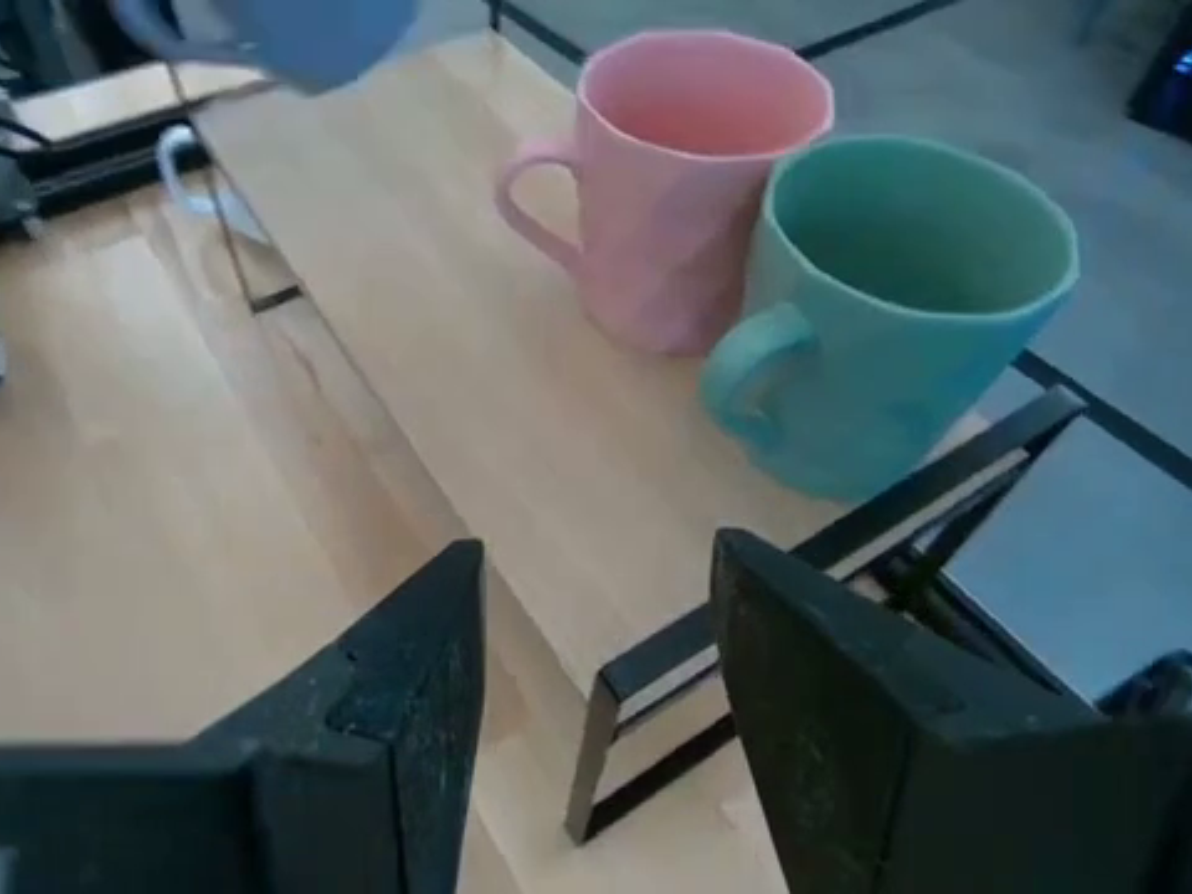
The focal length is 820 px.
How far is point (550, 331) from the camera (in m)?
0.339
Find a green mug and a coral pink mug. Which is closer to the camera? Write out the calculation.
Green mug: pixel (910, 252), depth ≈ 26.6 cm
Coral pink mug: pixel (701, 100), depth ≈ 30.5 cm
Comparison: 26.6 < 30.5
Closer to the camera: green mug
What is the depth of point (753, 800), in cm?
36.4
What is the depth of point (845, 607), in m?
0.083
